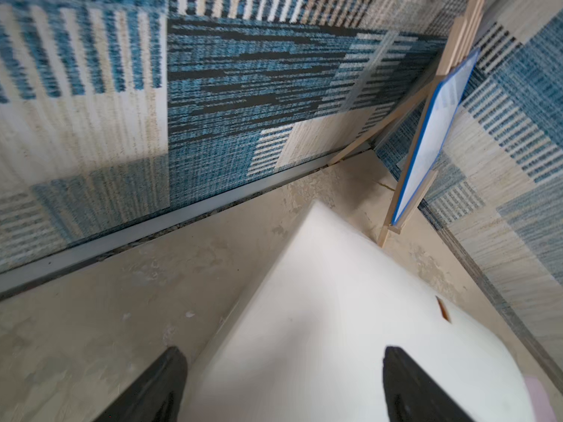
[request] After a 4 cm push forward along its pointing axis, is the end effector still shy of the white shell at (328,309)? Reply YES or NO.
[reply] NO.
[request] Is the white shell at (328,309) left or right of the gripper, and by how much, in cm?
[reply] right: 1.9
